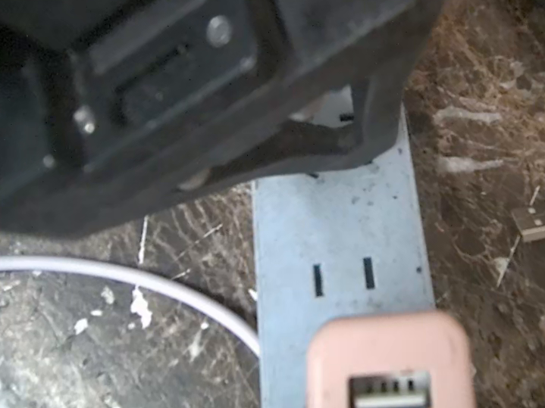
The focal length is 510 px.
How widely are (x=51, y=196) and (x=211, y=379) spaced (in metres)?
0.10

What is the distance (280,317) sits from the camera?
127 millimetres

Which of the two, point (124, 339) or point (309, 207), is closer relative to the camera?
point (309, 207)

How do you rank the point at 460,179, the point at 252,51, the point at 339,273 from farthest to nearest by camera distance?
the point at 460,179, the point at 339,273, the point at 252,51

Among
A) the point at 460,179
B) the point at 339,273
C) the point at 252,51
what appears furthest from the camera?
the point at 460,179

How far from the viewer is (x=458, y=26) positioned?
17.2cm

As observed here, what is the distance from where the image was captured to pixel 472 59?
0.555 ft

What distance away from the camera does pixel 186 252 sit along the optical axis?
172 mm

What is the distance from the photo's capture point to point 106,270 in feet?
0.57

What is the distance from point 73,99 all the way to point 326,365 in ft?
0.16

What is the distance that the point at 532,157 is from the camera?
0.525ft

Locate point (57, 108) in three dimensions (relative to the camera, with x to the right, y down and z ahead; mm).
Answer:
(-26, -12, 73)

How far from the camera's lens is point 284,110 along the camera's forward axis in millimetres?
68

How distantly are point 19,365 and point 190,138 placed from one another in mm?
132

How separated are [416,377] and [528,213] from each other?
0.10 m

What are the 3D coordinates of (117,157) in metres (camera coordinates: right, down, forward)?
(-0.018, -0.006, 0.068)

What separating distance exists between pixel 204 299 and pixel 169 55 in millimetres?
109

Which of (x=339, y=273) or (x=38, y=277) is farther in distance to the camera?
(x=38, y=277)

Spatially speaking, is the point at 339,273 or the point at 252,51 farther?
the point at 339,273

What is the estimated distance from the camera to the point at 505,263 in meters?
0.16

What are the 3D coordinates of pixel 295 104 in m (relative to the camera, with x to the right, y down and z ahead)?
(0.003, -0.012, 0.067)

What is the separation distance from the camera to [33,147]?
72 millimetres
